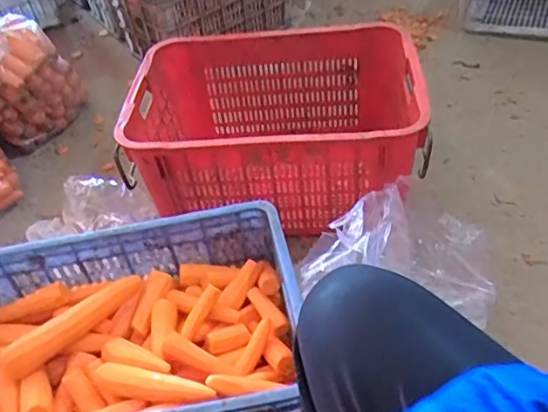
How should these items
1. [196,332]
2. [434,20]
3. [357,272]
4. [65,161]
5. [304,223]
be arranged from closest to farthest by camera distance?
1. [357,272]
2. [196,332]
3. [304,223]
4. [65,161]
5. [434,20]

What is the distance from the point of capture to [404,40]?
1.34m

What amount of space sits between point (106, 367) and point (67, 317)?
0.11 m

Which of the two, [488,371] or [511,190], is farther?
[511,190]

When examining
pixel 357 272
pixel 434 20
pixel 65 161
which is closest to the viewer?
pixel 357 272

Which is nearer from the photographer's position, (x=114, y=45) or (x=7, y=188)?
(x=7, y=188)

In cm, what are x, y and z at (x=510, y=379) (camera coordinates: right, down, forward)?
(14.3, 10.4, 33.9)

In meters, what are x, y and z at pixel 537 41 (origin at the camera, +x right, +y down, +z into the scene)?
(0.946, -0.590, 2.021)

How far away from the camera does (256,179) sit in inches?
45.00

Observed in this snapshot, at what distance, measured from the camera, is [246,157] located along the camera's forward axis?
1.10 meters

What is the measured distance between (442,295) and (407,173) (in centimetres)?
24.6

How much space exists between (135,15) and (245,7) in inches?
16.25

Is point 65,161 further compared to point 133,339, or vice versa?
point 65,161

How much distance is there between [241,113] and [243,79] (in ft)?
0.33

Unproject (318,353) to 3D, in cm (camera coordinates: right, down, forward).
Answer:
(4.0, 13.0, 49.7)

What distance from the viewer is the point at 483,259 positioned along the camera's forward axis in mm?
1088

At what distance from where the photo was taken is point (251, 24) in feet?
6.98

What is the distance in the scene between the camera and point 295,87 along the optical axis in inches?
59.81

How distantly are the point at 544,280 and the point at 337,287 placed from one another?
77.5cm

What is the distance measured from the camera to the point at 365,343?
468mm

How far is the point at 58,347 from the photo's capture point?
0.87 meters

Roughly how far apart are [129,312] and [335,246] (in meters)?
0.36

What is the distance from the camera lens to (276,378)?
0.81 metres
